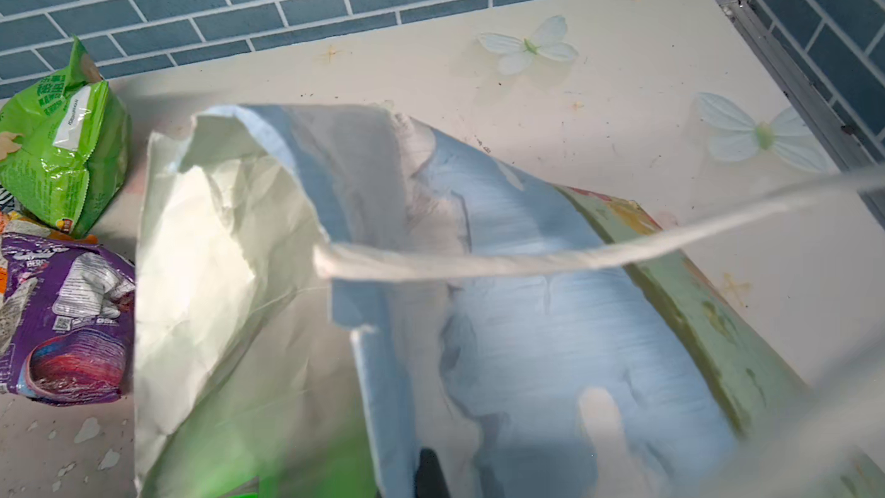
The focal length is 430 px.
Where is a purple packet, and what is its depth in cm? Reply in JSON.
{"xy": [62, 323], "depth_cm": 35.2}
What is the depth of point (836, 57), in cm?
43.9
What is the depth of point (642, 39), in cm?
47.2
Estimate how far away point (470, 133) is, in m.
0.444
